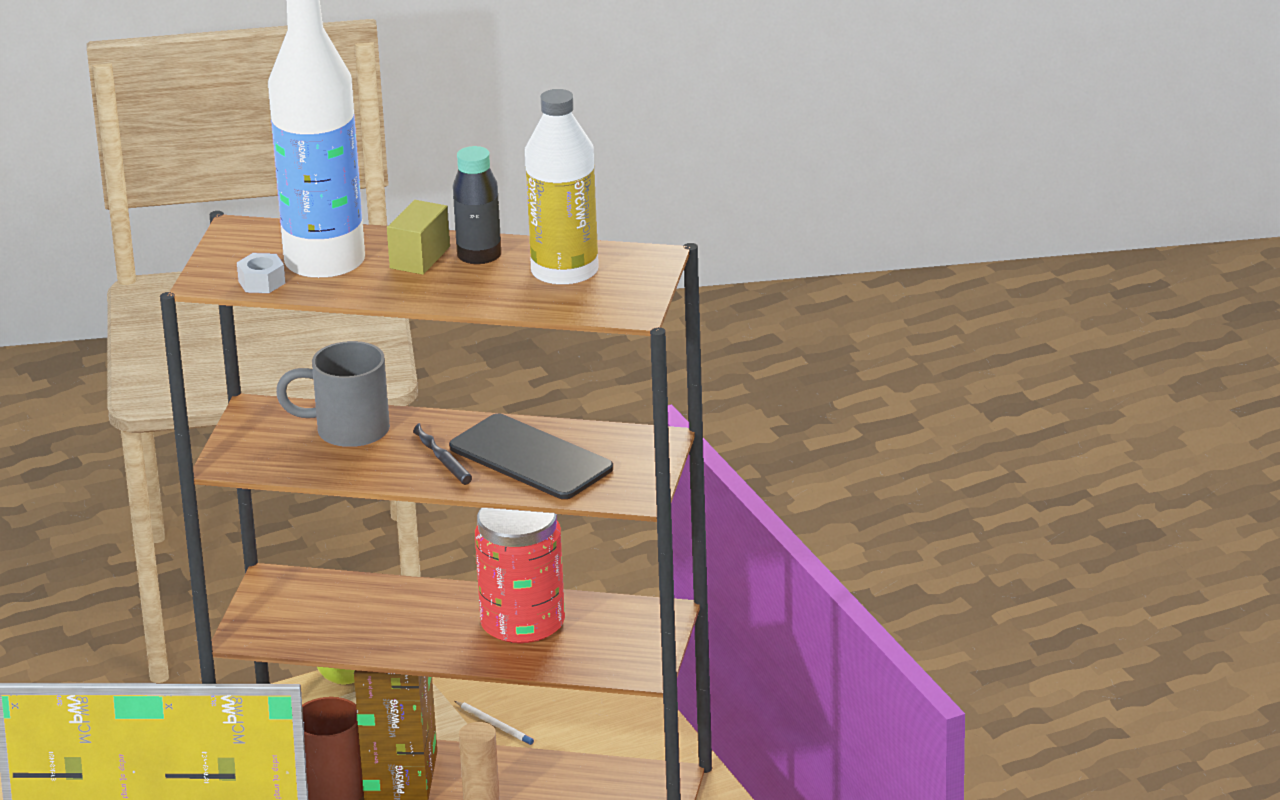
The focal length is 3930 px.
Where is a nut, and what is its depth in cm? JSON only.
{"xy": [261, 273], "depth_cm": 363.7}
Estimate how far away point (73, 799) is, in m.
3.882
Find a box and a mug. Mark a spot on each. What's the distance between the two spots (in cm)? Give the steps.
Box: pixel (396, 735), depth ≈ 392.3 cm
Mug: pixel (332, 749), depth ≈ 392.8 cm
Gap across the image ≈ 6.6 cm
Depth gap = 392.8 - 392.3 = 0.5 cm
Straight-line distance = √(gap across the image² + depth gap²) = √(6.6² + 0.5²) = 6.6 cm
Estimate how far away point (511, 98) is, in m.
6.520
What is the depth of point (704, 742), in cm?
398.6
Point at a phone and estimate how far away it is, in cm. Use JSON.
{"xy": [531, 456], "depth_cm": 375.1}
